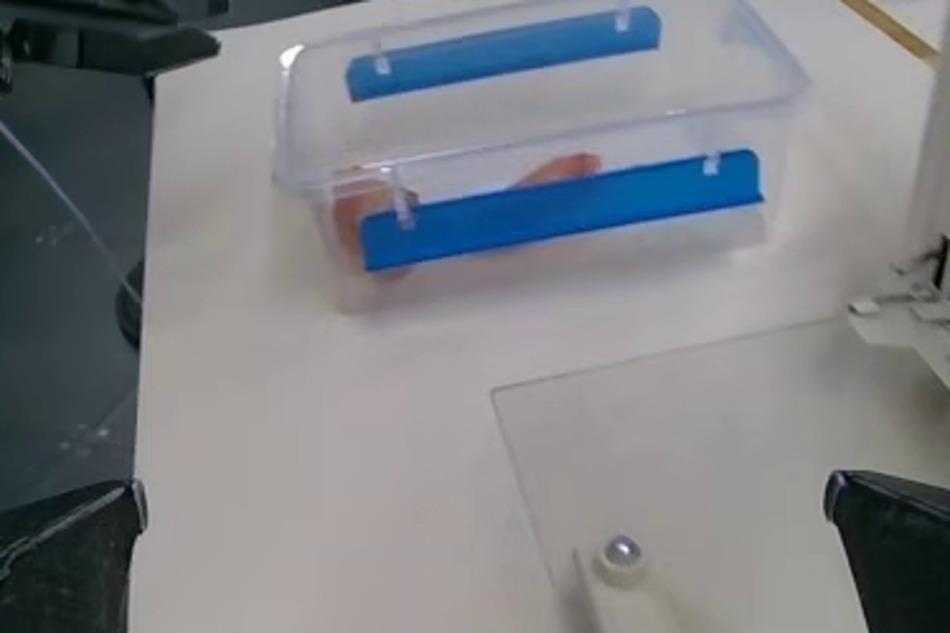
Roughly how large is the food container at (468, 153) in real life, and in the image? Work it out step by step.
True size ≈ 18.8 cm
Edge pixels: (282, 185), (795, 99)
Size in pixels = √((795 - 282)² + (185 - 99)²) = 520 px
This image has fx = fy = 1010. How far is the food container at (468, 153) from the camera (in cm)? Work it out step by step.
Distance = focal length × true size / size in pixels = 1010 × 18.8 / 520 = 36.5 cm
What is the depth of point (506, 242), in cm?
37.8
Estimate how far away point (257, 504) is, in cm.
34.5
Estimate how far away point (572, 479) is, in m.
0.331
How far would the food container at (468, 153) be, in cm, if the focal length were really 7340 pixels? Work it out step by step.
Distance = focal length × true size / size in pixels = 7340 × 18.8 / 520 = 265.4 cm
